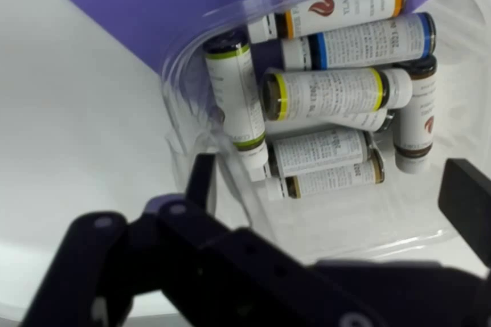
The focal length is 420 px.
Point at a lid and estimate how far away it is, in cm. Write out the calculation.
Location: (399, 78)
Edge pixels: (395, 68), (400, 107)
Apparent size = √((400 - 395)² + (107 - 68)²) = 39 px
Actual size ≈ 2.2 cm
Depth = focal length × actual size / apparent size = 420 × 2.2 / 39 = 23.7 cm
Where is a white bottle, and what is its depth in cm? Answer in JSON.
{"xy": [348, 7], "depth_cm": 21.4}
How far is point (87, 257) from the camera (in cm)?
9.5
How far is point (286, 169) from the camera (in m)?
0.264
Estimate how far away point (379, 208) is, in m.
0.330
